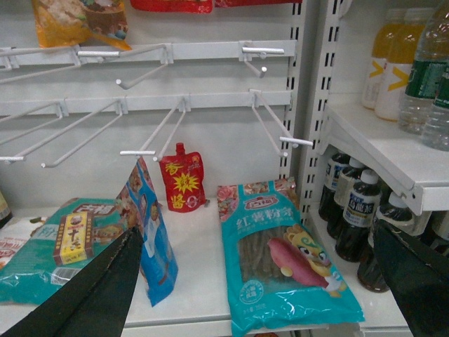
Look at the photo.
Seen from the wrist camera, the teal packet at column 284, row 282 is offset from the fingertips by 8 cm to the right.
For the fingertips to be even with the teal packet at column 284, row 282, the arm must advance 23 cm.
